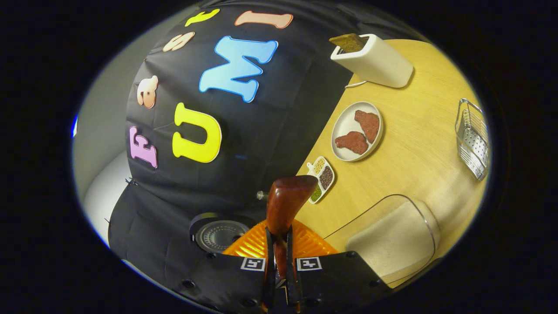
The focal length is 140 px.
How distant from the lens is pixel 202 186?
0.755 meters

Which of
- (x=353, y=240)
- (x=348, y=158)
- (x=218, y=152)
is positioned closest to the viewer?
(x=353, y=240)

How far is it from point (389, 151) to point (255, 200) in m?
0.808

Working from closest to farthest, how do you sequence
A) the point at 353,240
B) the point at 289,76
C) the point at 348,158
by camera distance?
the point at 353,240 < the point at 348,158 < the point at 289,76

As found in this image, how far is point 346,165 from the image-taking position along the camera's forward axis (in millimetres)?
414

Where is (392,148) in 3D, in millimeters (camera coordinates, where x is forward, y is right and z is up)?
(253, 270, 32)

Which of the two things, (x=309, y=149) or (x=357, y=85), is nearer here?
(x=357, y=85)

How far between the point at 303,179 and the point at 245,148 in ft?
2.014

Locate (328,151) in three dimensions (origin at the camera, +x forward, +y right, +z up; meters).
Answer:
(0.544, 0.197, 0.039)

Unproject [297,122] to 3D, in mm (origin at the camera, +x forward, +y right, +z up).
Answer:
(622, 83, 195)

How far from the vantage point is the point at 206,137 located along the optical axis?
62.7 centimetres

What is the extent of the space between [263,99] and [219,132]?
0.272m

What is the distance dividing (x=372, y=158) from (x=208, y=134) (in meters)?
0.683

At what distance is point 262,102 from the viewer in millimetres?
564

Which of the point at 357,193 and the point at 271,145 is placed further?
the point at 271,145

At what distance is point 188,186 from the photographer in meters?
0.742

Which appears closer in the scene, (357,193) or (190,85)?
(357,193)

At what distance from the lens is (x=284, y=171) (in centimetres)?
75.9

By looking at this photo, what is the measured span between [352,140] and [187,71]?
0.807 metres

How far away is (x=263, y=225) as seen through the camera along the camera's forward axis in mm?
116

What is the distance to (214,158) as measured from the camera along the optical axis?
676 millimetres

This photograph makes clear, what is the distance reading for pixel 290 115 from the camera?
1.976 feet

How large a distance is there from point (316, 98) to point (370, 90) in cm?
26.4
